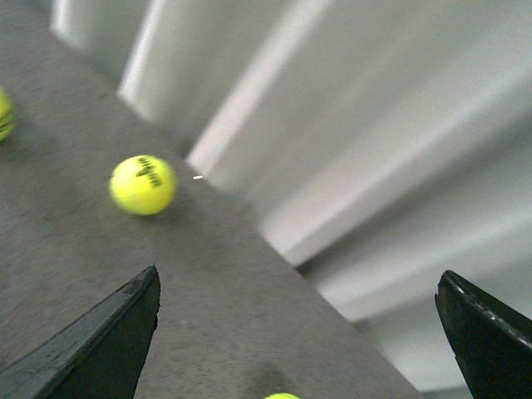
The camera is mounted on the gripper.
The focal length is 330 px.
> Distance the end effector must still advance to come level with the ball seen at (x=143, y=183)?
24.7 centimeters
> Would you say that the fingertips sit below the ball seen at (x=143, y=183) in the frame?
yes
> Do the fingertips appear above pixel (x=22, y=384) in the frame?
yes
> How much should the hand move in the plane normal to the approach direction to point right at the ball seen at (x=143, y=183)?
14.3 centimeters to the left / 9.2 centimeters down
